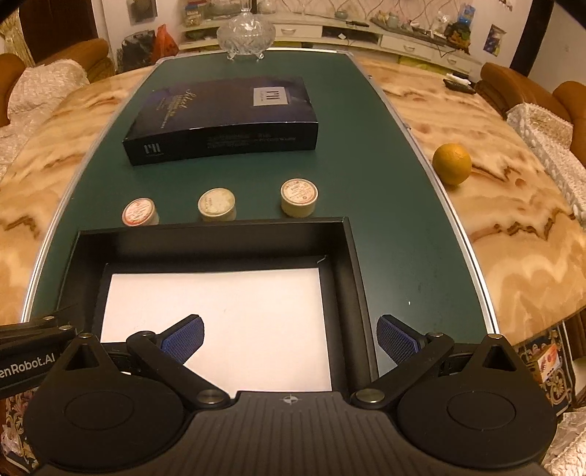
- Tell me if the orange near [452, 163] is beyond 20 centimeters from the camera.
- yep
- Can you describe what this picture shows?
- A black gripper is over an open black box with a white bottom on a dark green table, with three small round objects and a closed dark box behind it and sofas around the table.
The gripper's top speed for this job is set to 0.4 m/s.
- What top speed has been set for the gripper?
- 0.4 m/s
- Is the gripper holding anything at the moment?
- No, its jaws are open and empty.
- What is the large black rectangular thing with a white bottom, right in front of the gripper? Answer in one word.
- Box
